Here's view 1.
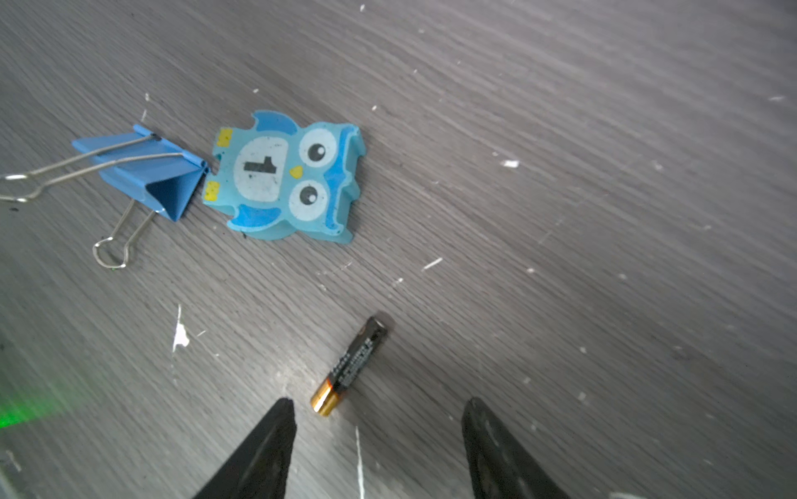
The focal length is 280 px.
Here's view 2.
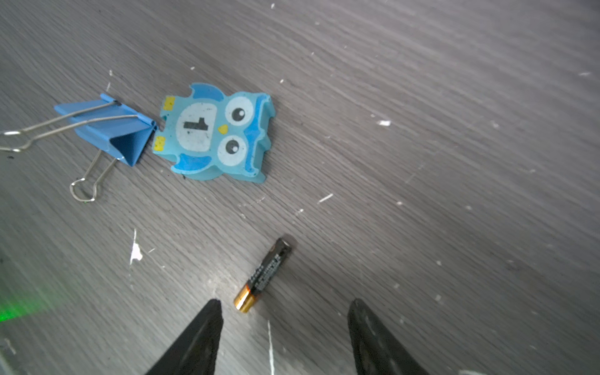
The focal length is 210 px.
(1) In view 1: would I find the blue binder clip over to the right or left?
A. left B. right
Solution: A.
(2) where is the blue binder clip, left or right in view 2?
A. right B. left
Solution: B.
